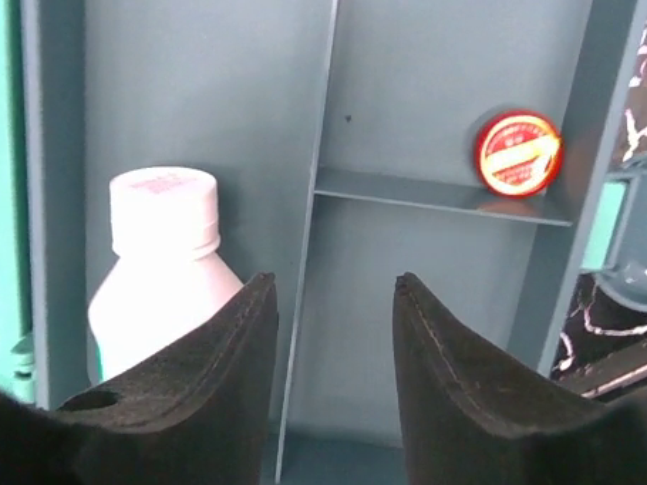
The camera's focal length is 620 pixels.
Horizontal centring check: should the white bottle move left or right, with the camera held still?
right
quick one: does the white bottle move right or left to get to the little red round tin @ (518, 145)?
right
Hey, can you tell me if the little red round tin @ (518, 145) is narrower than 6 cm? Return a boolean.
true
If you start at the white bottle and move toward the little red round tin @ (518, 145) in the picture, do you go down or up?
up
